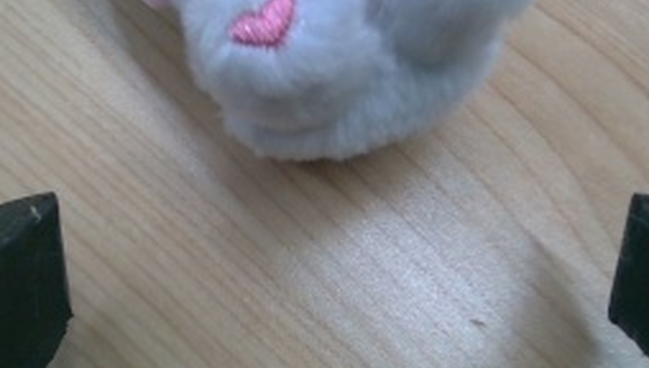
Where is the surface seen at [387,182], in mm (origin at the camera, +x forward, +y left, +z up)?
(114, -12, 0)

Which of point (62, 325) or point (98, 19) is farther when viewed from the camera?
point (98, 19)

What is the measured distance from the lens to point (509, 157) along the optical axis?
118 mm

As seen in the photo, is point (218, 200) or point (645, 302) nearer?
point (645, 302)

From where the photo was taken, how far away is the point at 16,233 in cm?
6.9

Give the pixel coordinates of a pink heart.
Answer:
(264, 21)

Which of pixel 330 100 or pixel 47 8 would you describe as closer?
pixel 330 100

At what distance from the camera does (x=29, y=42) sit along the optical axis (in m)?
0.120

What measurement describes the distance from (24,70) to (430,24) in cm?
9.1

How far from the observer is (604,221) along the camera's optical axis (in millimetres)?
114

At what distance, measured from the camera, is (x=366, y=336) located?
10.3 cm

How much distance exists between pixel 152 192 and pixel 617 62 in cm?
10.6

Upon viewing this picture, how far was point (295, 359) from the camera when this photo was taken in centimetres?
10.1

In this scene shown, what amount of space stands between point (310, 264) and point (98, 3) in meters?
0.078

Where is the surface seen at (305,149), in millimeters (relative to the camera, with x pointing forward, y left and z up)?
(85, 3, 5)

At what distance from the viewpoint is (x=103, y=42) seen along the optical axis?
122 mm

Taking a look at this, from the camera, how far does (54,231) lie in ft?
0.256

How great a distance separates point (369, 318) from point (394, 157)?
0.033 meters
